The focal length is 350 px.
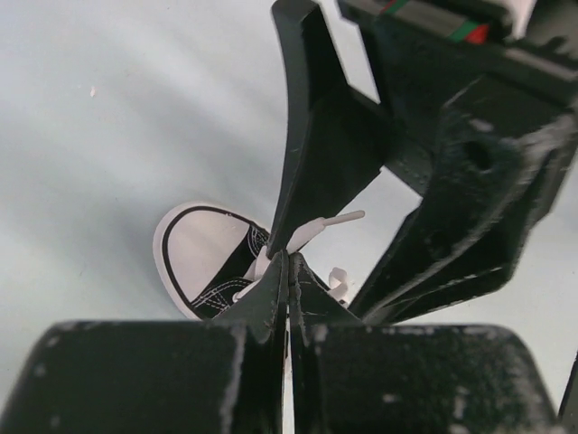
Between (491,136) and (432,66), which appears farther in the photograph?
(432,66)

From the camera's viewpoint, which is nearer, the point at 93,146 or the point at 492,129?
the point at 492,129

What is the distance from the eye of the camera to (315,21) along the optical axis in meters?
0.12

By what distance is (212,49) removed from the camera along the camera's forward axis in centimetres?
33.1

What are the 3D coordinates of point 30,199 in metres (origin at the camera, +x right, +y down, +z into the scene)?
(-0.200, -0.016, 0.267)

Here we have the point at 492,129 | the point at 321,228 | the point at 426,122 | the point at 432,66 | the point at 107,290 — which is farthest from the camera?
the point at 107,290

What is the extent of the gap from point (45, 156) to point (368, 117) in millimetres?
257

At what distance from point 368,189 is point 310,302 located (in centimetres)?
26.6

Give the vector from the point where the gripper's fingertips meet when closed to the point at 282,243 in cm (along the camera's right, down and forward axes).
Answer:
(-0.3, -0.6, 3.0)

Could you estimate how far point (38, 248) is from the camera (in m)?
0.26

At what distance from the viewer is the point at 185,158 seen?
30.4cm

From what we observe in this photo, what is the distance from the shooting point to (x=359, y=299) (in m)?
0.13

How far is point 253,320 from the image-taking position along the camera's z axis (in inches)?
3.15

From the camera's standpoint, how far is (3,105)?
0.28 m

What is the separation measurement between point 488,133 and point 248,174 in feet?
0.84

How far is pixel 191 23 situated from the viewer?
0.33m

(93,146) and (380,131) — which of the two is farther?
(93,146)

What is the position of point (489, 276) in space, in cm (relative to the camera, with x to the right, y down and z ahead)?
(7.8, 2.2, 13.7)

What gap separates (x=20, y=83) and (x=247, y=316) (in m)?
0.32

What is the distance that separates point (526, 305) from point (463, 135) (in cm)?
36.9

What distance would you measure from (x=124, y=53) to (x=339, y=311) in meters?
0.32

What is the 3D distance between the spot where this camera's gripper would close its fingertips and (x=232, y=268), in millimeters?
111

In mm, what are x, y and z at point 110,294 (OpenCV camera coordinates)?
(-139, 57, 268)

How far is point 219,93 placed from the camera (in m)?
0.32

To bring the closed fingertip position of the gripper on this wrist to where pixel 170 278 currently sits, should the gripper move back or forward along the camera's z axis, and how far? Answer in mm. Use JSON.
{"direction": "forward", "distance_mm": 102}

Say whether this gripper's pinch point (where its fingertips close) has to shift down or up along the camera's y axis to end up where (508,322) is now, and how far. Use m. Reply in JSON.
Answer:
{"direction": "down", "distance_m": 0.086}

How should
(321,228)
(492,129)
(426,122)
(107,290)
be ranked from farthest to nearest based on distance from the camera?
(107,290) → (321,228) → (426,122) → (492,129)
